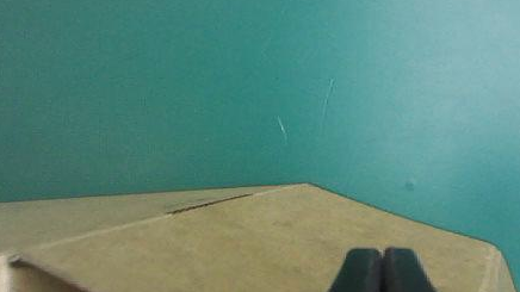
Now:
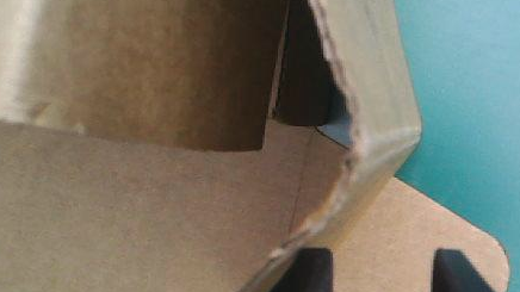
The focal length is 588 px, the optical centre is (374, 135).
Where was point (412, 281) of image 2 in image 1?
out of view
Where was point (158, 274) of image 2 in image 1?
out of view
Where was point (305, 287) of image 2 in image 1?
on the gripper
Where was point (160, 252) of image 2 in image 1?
out of view
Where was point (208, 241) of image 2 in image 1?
out of view
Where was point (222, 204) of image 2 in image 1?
out of view
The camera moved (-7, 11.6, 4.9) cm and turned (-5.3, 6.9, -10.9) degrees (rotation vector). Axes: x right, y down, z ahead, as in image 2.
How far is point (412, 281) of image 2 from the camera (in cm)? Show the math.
Match in image 1: out of view, so can't triangulate
Depth by eye: about 25.6 cm
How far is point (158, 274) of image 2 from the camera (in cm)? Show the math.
Match in image 1: out of view, so can't triangulate
Depth by eye: about 27.1 cm
